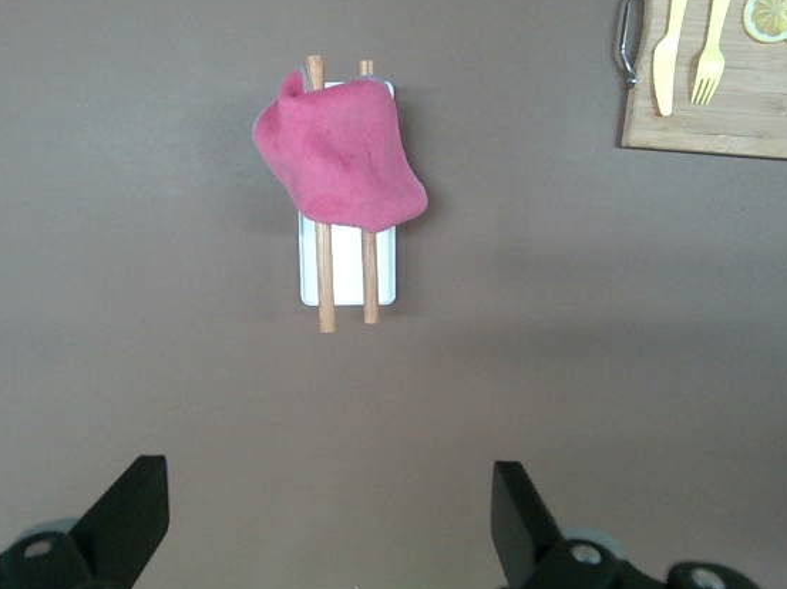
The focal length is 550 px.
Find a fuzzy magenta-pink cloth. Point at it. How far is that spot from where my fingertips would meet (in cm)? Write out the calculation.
Where the fingertips would meet: at (331, 492), depth ~ 16.4 cm
Fuzzy magenta-pink cloth: at (330, 145), depth ~ 46.7 cm
Ahead = object depth - fingertip depth = 46.7 - 16.4 = 30.3 cm
Right of the fingertips ~ -1.9 cm
Down from the fingertips ~ -17.9 cm
Distance = sqrt(ahead**2 + right**2 + down**2) = sqrt(30.3**2 + (-1.9)**2 + (-17.9)**2) = 35.2 cm
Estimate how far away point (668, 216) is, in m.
0.603
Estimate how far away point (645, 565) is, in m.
0.666
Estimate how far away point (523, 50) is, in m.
0.581
